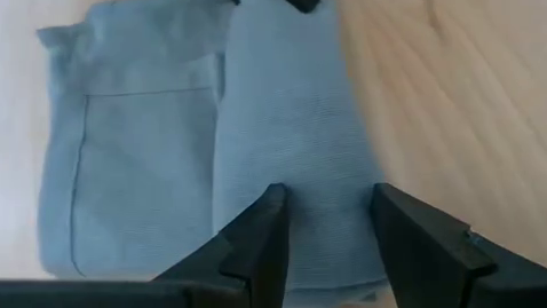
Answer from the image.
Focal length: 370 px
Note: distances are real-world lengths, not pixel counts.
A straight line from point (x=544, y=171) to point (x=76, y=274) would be 163 mm long.
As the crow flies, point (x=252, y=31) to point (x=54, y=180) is 100 mm.
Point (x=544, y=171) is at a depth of 107 mm.
